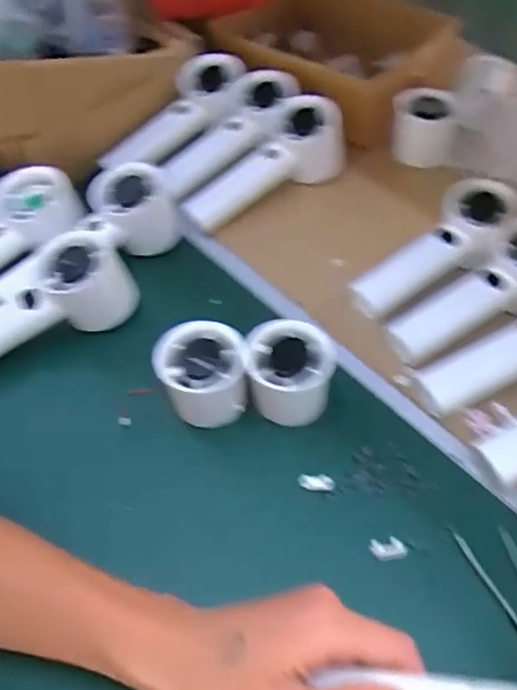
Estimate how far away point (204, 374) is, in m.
0.40
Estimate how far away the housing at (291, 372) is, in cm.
42.3
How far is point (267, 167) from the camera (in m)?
0.53
